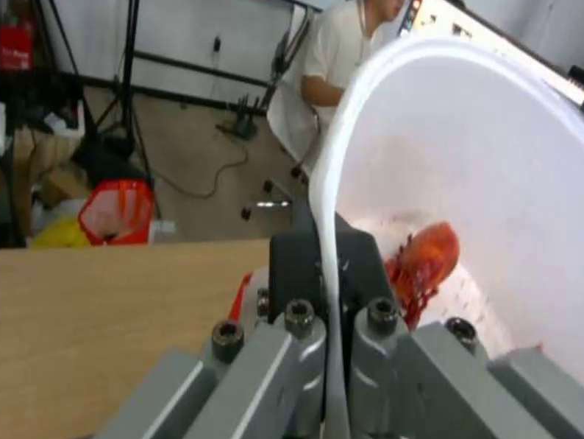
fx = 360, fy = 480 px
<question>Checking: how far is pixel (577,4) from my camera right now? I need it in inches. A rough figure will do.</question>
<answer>It's about 139 in away.</answer>
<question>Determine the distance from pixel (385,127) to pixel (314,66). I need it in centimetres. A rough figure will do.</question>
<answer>Somewhere around 171 cm.</answer>
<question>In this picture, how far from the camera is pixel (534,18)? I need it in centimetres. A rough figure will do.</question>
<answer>That's 347 cm.</answer>
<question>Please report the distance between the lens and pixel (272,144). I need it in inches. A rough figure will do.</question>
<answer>It's about 120 in away.</answer>
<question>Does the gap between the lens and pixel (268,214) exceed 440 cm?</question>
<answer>Nope.</answer>
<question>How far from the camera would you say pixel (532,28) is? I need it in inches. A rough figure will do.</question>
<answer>That's 139 in.</answer>
